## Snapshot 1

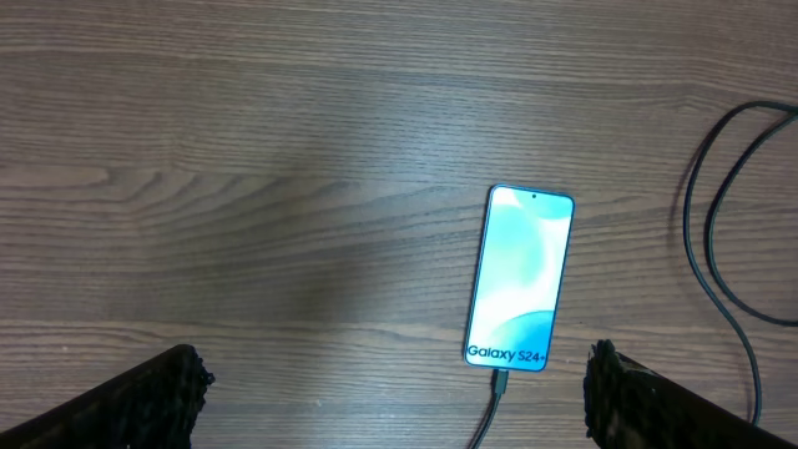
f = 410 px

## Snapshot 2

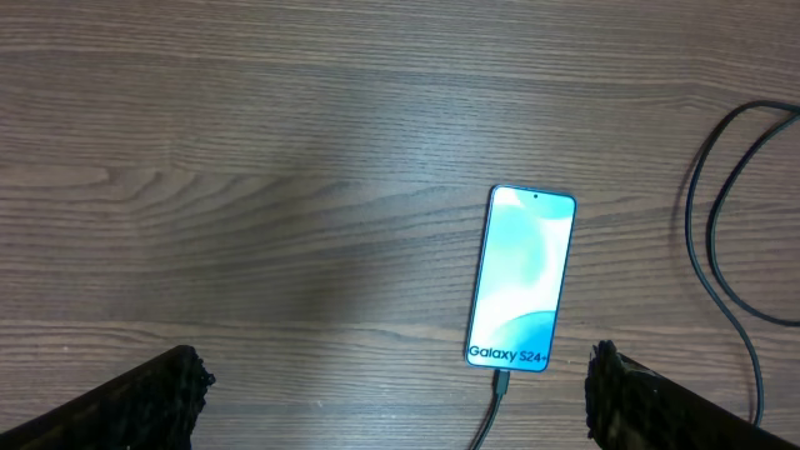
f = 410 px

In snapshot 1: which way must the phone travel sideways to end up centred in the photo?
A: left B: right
A: left
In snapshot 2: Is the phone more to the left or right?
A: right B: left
A: right
